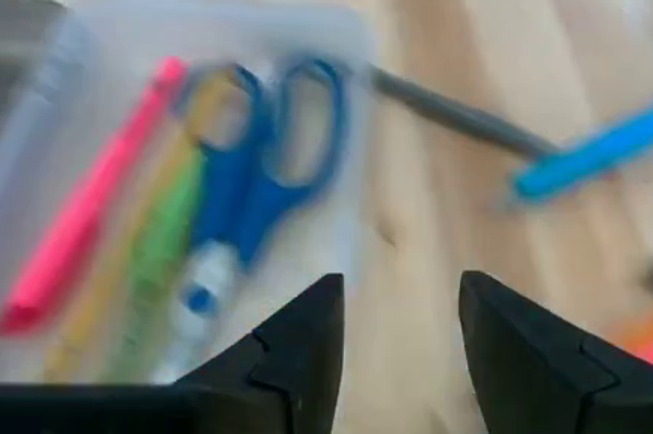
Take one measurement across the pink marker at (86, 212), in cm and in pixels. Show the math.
Real size ≈ 13.0 cm
Endpoints: (12, 333), (180, 62)
Apparent size = √((180 - 12)² + (333 - 62)²) = 319 px
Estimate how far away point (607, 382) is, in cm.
6.0
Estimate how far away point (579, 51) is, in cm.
23.7
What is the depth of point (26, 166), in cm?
18.9
